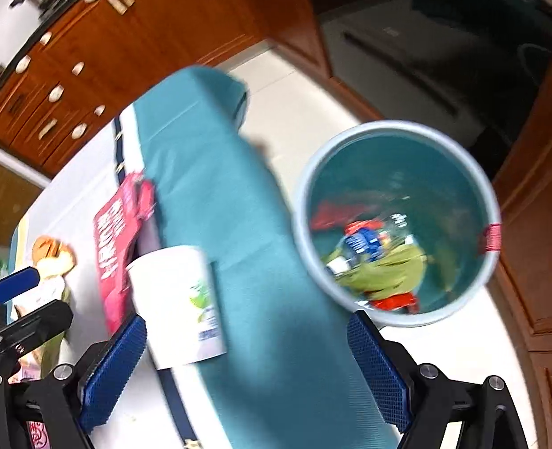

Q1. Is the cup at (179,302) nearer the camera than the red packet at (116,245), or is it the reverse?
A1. That would be the cup.

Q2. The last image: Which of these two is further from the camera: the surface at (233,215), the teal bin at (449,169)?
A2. The teal bin at (449,169), by depth.

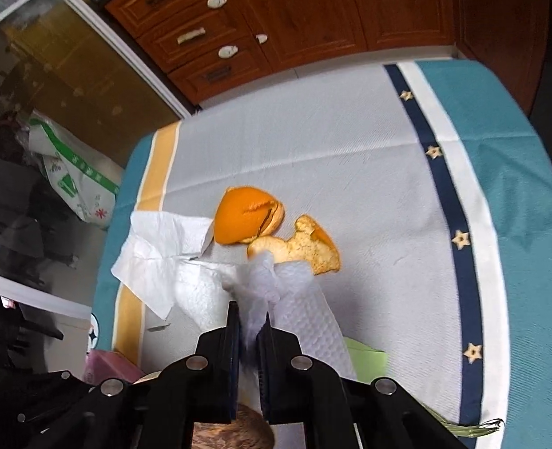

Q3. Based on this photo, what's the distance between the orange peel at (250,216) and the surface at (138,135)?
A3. roughly 47.5 inches

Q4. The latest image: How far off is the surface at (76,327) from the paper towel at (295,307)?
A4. My estimate is 54.4 inches.

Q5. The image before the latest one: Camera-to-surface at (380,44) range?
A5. About 17.8 inches from the camera.

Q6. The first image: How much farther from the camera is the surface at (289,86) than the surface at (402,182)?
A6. 24.7 inches, approximately.

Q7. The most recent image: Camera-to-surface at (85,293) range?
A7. Estimated at 41.4 inches.

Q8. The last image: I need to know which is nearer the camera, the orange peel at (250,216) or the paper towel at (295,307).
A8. The paper towel is nearer the lens.

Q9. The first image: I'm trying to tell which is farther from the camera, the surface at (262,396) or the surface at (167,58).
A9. The surface at (167,58), by depth.

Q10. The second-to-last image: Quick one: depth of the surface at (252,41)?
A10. That's 41.5 inches.

